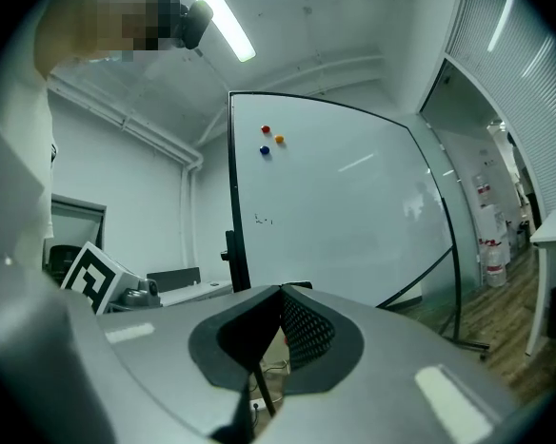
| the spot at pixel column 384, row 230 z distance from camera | 17.2 in |
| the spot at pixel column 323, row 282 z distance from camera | 14.0 in |
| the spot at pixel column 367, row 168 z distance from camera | 19.2 in |
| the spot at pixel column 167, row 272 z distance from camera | 59.2 in |
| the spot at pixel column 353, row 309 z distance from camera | 2.7 in |
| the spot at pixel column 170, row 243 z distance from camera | 73.1 in |
